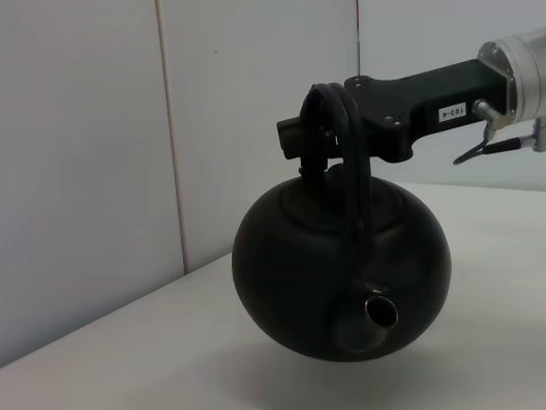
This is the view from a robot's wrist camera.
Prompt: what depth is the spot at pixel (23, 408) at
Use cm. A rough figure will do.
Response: The image puts the spot at pixel (23, 408) at a depth of 41 centimetres.

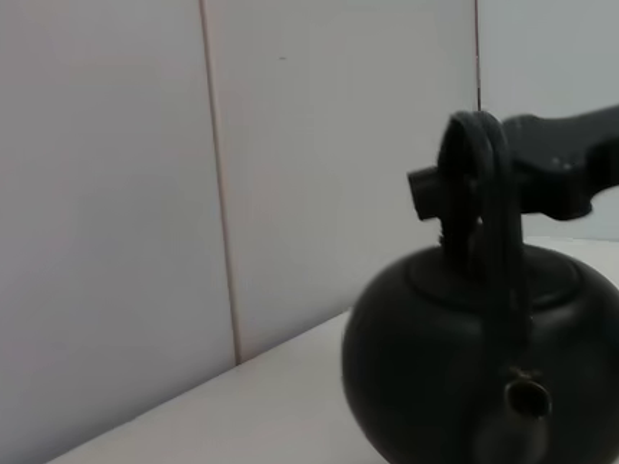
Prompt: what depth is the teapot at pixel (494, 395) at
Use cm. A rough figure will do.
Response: The image puts the teapot at pixel (494, 395) at a depth of 33 centimetres.

